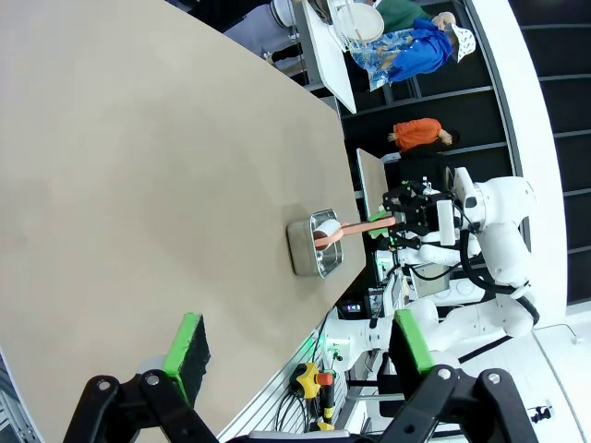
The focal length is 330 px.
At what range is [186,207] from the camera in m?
0.391

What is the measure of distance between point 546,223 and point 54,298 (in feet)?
12.624

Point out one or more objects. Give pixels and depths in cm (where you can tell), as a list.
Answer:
- pan [309,250]: 61.2 cm
- white plate [357,17]

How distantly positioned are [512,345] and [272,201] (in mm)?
3454

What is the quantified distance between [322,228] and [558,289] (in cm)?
356.6

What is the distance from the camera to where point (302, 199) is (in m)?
0.745

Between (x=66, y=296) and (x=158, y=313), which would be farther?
(x=158, y=313)

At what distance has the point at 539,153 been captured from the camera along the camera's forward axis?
2.811 m

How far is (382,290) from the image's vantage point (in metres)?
2.113

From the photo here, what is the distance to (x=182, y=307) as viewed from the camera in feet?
1.172

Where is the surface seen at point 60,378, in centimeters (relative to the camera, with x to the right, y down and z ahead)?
(-19.0, 12.3, 20.4)

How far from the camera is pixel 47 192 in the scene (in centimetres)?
22.4

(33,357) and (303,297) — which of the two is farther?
(303,297)

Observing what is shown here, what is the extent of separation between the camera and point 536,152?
9.285 feet

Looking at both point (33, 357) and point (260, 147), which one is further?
point (260, 147)

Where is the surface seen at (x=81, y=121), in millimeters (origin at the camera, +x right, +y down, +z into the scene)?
(-202, -99, 262)

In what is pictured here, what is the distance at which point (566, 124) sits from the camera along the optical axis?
2648 millimetres

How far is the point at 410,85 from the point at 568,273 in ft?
9.121
